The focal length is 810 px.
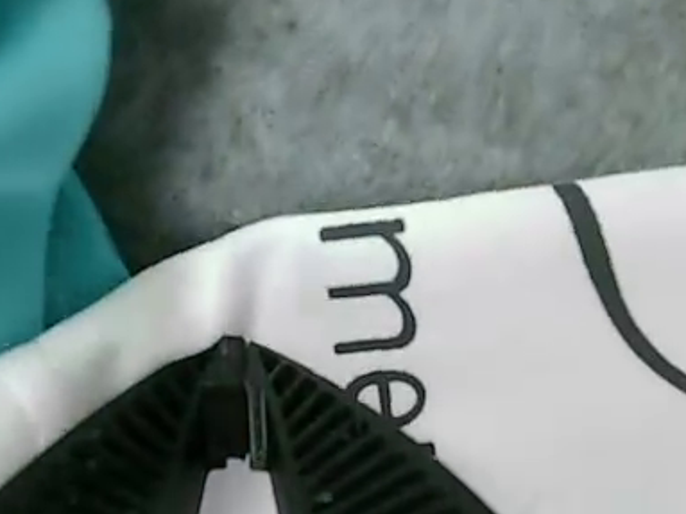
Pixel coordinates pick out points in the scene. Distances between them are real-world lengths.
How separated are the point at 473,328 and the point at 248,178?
4.1 centimetres

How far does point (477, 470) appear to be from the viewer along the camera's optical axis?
128mm

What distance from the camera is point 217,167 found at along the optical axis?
12.6 centimetres

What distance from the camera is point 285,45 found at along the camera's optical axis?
0.410ft

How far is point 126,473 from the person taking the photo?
0.314 ft

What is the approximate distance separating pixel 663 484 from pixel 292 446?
0.062 m

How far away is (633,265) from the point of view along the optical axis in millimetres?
126

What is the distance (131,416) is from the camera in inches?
4.11

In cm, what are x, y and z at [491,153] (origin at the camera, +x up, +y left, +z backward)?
(1.6, -2.3, -13.0)

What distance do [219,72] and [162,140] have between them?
0.014 metres

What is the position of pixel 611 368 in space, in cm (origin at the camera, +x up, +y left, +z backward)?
(-1.7, -4.0, -12.8)

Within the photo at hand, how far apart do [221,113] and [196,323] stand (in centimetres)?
3.3

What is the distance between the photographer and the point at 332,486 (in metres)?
0.096

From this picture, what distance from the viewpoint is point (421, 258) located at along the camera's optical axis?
0.406 feet

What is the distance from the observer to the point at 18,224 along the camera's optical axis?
0.332ft

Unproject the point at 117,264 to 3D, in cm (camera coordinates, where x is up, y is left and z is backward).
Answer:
(-0.1, 3.4, -12.2)

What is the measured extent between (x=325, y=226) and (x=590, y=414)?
1.93 inches
